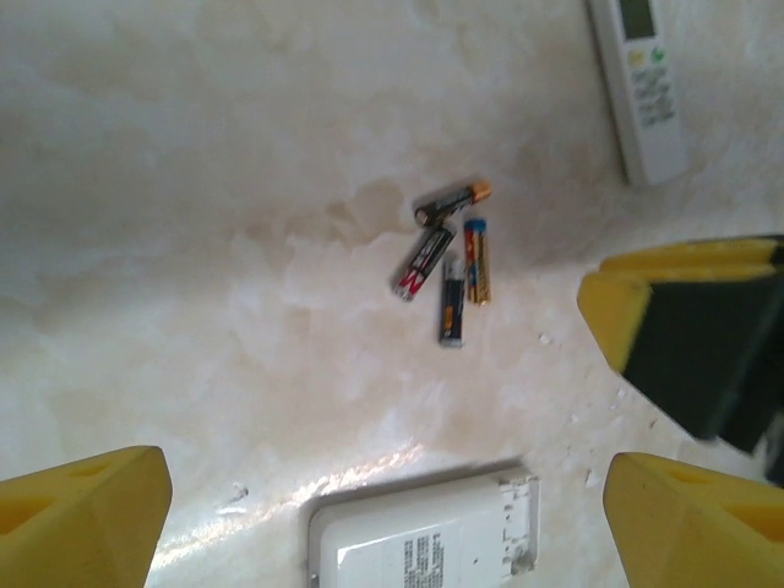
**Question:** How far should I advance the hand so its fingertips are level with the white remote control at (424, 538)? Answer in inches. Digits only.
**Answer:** 2.9

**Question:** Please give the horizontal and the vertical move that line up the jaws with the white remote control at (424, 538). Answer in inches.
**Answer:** right by 0.6, down by 4.5

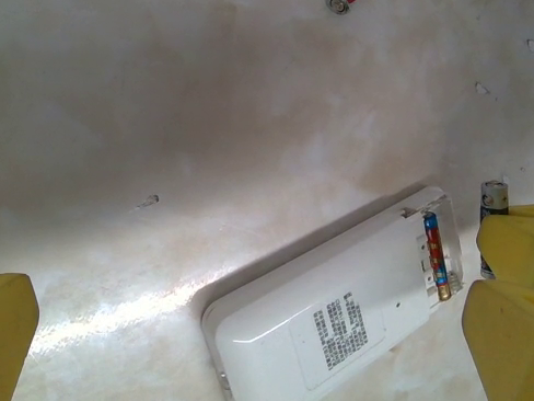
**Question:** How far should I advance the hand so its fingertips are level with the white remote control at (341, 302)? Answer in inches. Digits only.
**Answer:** 2.0

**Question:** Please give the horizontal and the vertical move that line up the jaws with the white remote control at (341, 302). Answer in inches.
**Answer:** right by 1.4, down by 2.2

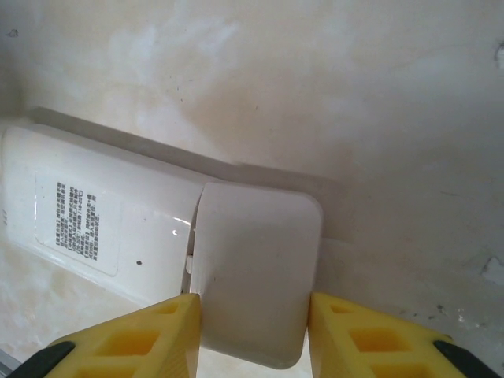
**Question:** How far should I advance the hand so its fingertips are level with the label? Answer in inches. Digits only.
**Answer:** 1.1

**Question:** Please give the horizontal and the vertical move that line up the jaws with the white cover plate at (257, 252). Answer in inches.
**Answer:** right by 0.0, up by 0.7

